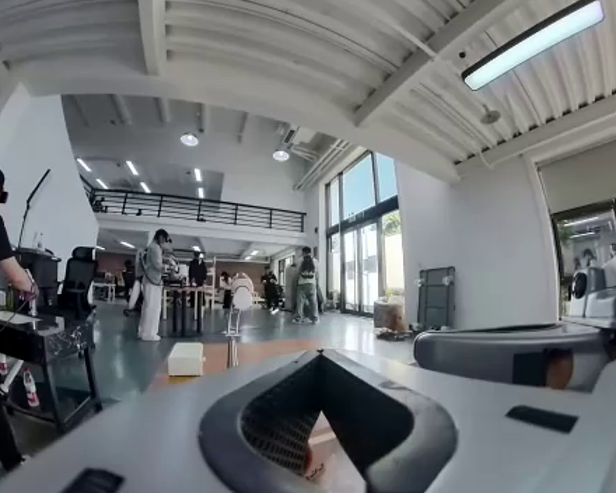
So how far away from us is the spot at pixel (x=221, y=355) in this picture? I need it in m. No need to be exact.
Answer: about 1.07 m
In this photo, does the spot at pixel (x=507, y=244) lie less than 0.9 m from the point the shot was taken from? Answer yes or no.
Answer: no
